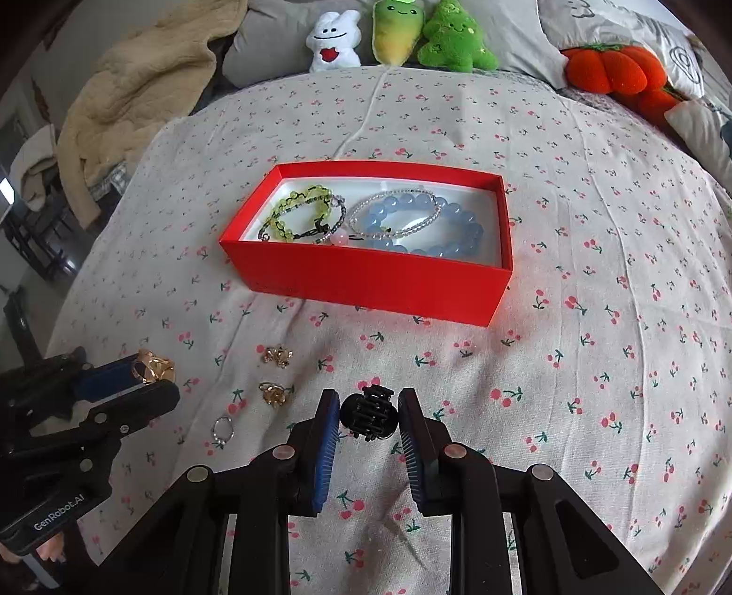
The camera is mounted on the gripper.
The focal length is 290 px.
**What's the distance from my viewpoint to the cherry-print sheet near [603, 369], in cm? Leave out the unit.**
14

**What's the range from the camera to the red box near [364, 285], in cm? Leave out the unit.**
17

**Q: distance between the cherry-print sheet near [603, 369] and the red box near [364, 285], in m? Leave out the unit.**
0.17

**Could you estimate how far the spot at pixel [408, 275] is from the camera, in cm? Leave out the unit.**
15

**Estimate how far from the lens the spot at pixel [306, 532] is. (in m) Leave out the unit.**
0.11

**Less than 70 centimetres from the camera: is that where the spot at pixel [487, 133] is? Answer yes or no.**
yes

